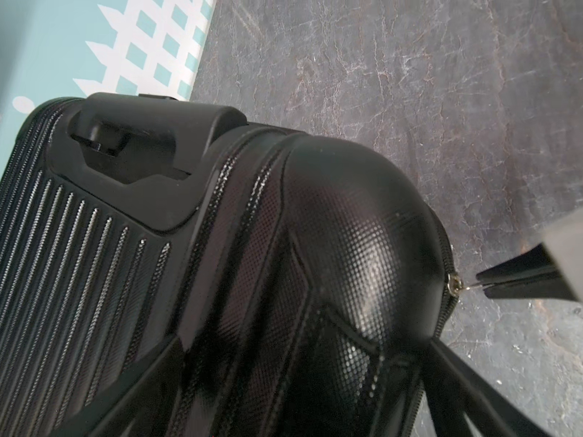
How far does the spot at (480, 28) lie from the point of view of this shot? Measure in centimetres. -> 25.6 centimetres.
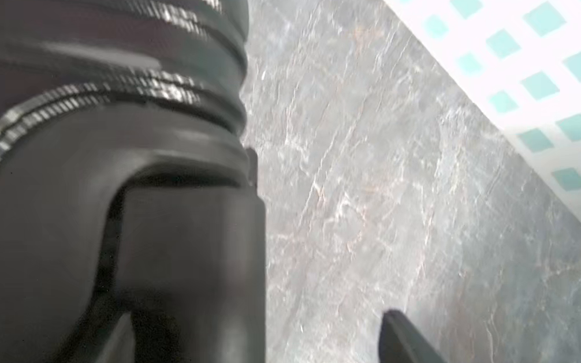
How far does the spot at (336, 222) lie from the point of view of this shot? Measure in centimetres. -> 36.2 centimetres.
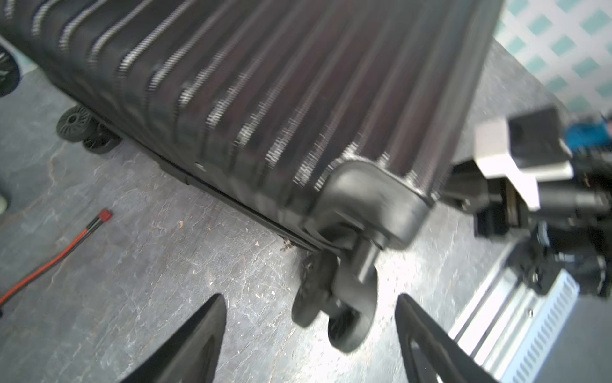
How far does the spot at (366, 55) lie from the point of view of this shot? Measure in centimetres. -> 15.0 centimetres.
